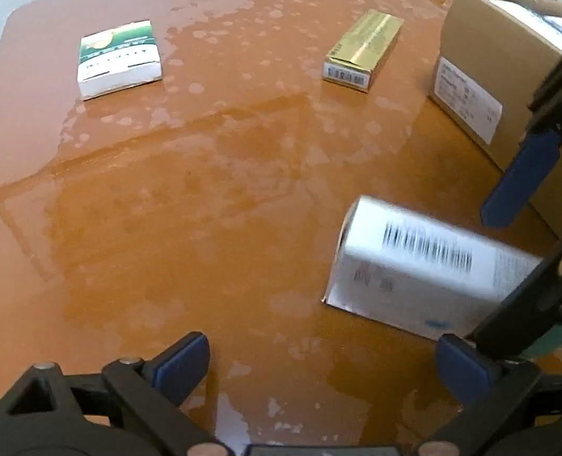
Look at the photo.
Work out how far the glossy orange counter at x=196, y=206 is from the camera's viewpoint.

21.4 cm

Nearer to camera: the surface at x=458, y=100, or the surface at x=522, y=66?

The surface at x=522, y=66

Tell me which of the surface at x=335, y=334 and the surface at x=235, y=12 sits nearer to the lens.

The surface at x=335, y=334

